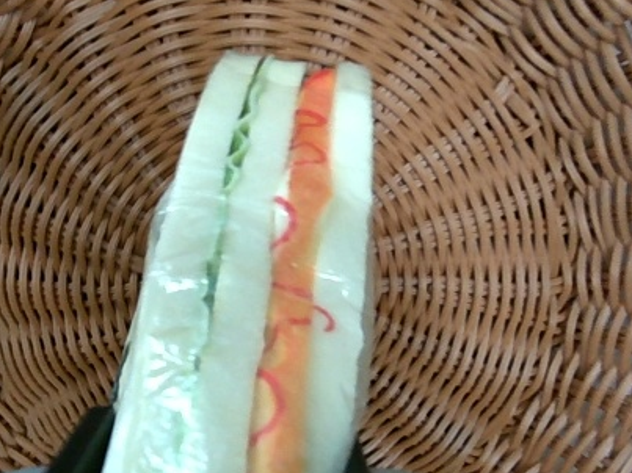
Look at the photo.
(1) I'm checking: the sandwich at [239, 371] further than 6 cm from the camera?
Solution: Yep.
(2) From this vantage point, how far off is the basket at [546, 169]?
Solution: The camera is separated from the basket at [546, 169] by 21.2 cm.
(3) If you stretched a string from the basket at [546, 169] straight to the sandwich at [239, 371], how long would it be?
Solution: Straight-line distance, the basket at [546, 169] to the sandwich at [239, 371]: 13.5 cm.
(4) Between pixel [163, 184] and pixel [21, 18], what's the distance?
Solution: The distance of pixel [163, 184] from pixel [21, 18] is about 6.9 cm.
